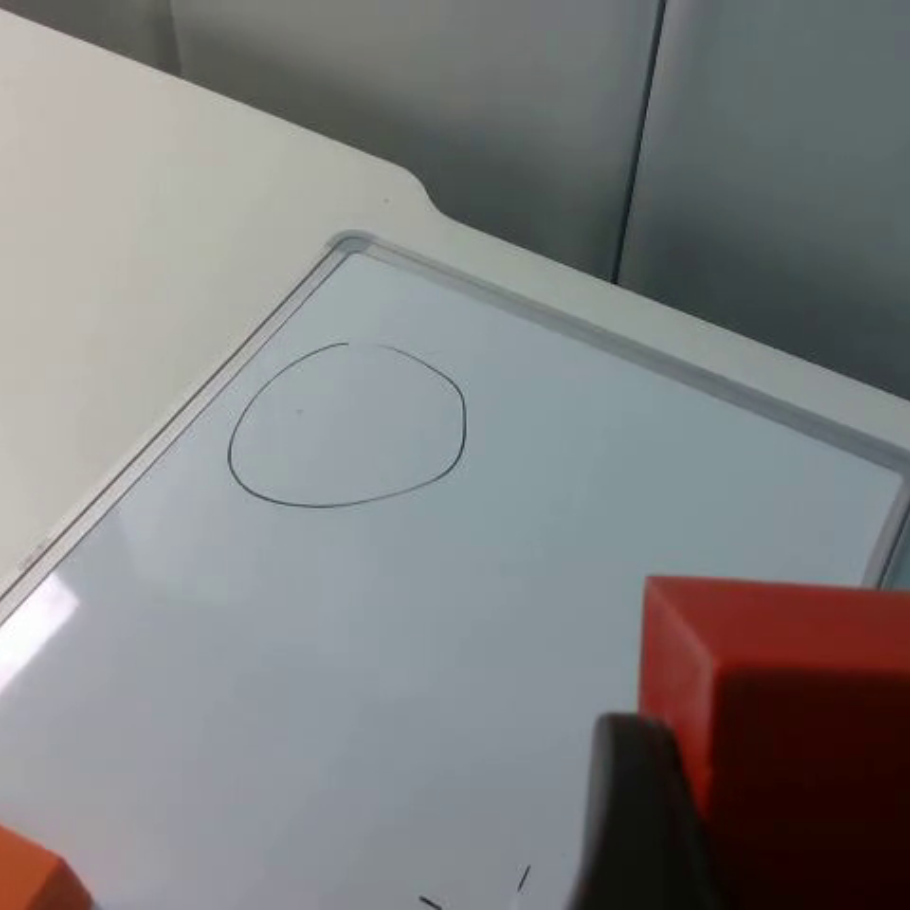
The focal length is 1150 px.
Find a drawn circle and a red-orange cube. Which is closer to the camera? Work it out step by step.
Drawn circle: at (345, 425), depth ≈ 65.2 cm
Red-orange cube: at (890, 730), depth ≈ 9.5 cm
Compare the depths: 9.5 < 65.2
Answer: red-orange cube
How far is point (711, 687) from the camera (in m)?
0.096
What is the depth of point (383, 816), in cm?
51.4
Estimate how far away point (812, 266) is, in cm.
73.1
